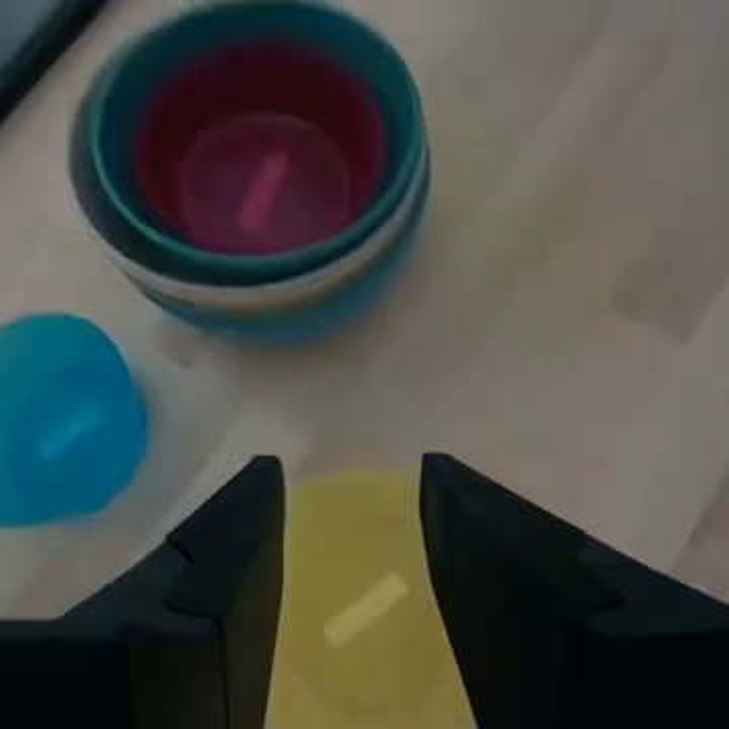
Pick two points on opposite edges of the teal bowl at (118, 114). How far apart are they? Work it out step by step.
Actual span ~ 16.1 cm
Edges: (71, 142), (422, 142)
Apparent span = 422 - 71 = 351 px
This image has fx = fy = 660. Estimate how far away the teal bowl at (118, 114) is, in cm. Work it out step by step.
Depth = focal length * actual span / apparent span = 660 * 16.1 / 351 = 30.3 cm
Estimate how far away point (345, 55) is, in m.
0.322
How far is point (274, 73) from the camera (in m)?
0.338
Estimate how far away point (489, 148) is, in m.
0.388
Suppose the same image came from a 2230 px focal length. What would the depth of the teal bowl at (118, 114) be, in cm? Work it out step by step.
Depth = focal length * actual span / apparent span = 2230 * 16.1 / 351 = 102.3 cm
